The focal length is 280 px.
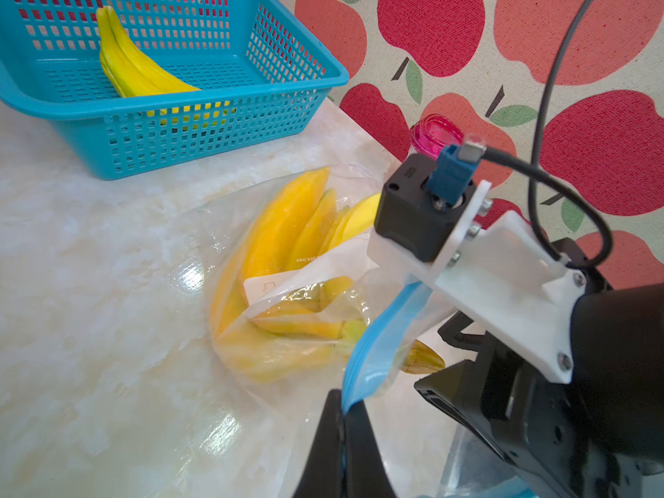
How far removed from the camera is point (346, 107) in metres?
0.608

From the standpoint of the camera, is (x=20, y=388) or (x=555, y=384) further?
(x=20, y=388)

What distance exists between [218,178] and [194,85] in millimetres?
177

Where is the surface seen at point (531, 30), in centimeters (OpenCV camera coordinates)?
(27.6, -28.2, 36.7)

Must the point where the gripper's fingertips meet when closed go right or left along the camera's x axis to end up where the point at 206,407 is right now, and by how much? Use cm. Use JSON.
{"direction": "left", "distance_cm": 10.5}

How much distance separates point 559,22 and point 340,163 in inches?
13.31

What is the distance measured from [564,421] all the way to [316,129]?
471 millimetres

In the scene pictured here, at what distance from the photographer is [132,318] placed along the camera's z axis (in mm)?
246

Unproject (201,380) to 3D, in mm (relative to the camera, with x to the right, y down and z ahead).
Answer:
(-107, 102, 239)

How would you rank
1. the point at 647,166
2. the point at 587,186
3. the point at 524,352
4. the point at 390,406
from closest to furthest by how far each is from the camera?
the point at 524,352
the point at 390,406
the point at 647,166
the point at 587,186

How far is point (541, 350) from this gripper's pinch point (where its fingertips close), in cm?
7.4

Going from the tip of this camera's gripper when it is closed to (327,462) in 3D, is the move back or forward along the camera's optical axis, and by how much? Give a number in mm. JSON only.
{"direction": "back", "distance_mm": 30}

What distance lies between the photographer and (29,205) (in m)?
0.266

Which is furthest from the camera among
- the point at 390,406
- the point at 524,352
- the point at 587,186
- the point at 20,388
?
the point at 587,186

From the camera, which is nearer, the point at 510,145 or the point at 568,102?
the point at 568,102

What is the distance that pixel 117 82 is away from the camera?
337 mm

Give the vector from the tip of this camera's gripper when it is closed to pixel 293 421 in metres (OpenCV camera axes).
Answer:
(-0.037, 0.091, 0.149)

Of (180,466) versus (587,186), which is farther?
(587,186)

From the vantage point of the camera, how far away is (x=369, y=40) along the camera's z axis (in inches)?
20.10

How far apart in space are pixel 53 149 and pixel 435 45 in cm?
53.0

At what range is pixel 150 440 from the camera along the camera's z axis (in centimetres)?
21.0

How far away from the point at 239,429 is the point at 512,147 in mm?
525

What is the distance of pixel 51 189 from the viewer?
0.919ft

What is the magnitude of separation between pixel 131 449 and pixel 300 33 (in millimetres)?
493

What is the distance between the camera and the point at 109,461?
0.199m

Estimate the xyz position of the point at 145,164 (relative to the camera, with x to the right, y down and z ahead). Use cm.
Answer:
(-20.0, -8.5, 30.9)

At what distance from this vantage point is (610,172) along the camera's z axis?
385mm
